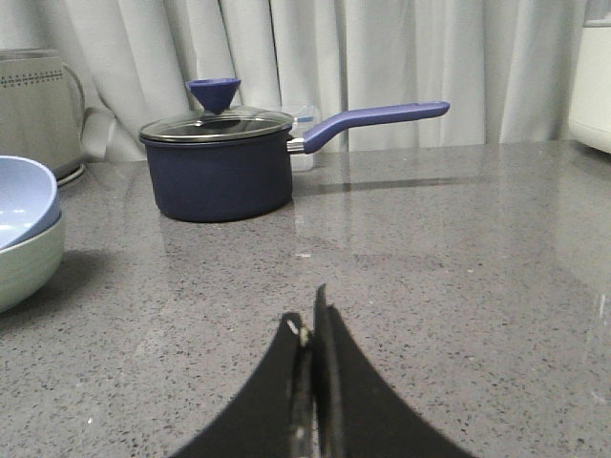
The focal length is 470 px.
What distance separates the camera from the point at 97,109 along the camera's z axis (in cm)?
77.1

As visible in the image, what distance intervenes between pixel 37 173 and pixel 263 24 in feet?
1.387

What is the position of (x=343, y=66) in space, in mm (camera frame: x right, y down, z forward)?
(52, -232, 713)

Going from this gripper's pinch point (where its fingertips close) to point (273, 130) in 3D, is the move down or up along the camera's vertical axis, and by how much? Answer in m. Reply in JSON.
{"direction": "up", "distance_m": 0.122}

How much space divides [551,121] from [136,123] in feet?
2.135

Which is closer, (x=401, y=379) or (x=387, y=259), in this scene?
(x=401, y=379)

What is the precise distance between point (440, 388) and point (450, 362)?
0.073 ft

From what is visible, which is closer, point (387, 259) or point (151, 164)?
point (387, 259)

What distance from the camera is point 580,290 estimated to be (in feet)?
1.033

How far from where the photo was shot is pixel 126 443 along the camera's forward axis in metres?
0.221

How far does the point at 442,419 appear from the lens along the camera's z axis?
0.220 metres

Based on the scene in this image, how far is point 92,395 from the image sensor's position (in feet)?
0.831

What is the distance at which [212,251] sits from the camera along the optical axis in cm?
42.0

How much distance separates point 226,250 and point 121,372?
16.5 centimetres

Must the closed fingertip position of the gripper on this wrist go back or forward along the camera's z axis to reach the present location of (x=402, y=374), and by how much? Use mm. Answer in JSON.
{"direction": "forward", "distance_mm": 132}

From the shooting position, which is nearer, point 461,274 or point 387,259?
point 461,274

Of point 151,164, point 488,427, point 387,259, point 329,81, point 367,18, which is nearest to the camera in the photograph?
point 488,427

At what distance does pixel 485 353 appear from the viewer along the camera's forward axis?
26.1cm

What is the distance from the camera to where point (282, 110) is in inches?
28.75

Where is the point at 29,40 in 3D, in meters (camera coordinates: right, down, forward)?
(-0.426, -0.272, 0.718)

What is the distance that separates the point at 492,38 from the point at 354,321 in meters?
0.561

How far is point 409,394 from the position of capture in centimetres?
23.6

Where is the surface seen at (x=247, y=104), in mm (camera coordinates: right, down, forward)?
(-98, -183, 748)

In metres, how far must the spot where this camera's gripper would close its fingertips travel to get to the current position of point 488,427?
0.140

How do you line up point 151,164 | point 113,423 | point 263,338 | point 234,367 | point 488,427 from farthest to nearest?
point 151,164 → point 263,338 → point 234,367 → point 113,423 → point 488,427

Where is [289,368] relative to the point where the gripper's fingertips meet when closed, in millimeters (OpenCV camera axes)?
(-4, -4, -32)

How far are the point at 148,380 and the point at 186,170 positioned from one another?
253 mm
